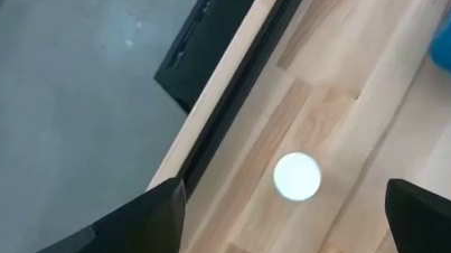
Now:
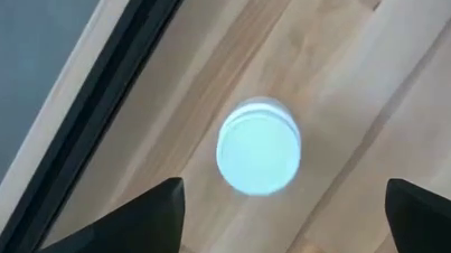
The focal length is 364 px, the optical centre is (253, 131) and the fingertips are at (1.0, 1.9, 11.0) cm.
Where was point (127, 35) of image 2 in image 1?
[220, 114]
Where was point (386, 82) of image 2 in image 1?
[369, 139]
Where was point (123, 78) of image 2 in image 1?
[215, 142]
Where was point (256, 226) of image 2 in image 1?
[296, 236]
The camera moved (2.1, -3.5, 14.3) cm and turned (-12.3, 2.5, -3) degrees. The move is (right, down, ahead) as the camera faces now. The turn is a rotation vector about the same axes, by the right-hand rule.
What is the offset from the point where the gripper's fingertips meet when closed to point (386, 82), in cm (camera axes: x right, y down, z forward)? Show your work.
In image 1: (369, 139)
Lens distortion: small
Without the rotation = (369, 139) rotated by (12.3, -2.5, 3) degrees = (355, 66)
Parallax in x = 355 - 386 = -31 px
Pixels from centre = 355 - 253 = 102 px
Depth = (focal length * move right - pixels from centre * move ahead) / parallax = (364 * 2.1 - 102 * 14.3) / (-31) = (764.4 - 1458.6) / (-31) = -694.2 / (-31) = 22.4 cm
Right of the camera = (x - centre x) * depth / focal length = (386 - 253) * 22.4 / 364 = 8.2 cm
Down from the camera = (y - centre y) * depth / focal length = (82 - 131) * 22.4 / 364 = -3.0 cm
Offset = (right, down, depth) - fingertips = (8.2, -3.0, 22.4) - (1.0, 1.9, 11.0) = (7.2, -4.9, 11.4) cm
Would closing now pinch that exact spot? no
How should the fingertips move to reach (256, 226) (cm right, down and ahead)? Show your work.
In image 1: (296, 236)
Lens distortion: small
Without the rotation = (296, 236) rotated by (12.3, -2.5, 3) degrees = (275, 156)
Parallax in y = 156 - 226 = -70 px
Pixels from centre = 156 - 131 = 25 px
Depth = (focal length * move down - pixels from centre * move ahead) / parallax = (364 * (-3.5) - 25 * 14.3) / (-70) = (-1274 - 357.5) / (-70) = -1631.5 / (-70) = 23.3 cm
Right of the camera = (x - centre x) * depth / focal length = (256 - 253) * 23.3 / 364 = 0.2 cm
Down from the camera = (y - centre y) * depth / focal length = (226 - 131) * 23.3 / 364 = 6.1 cm
Offset = (right, down, depth) - fingertips = (0.2, 6.1, 23.3) - (1.0, 1.9, 11.0) = (-0.8, 4.2, 12.3) cm
Would closing now pinch that exact spot? no
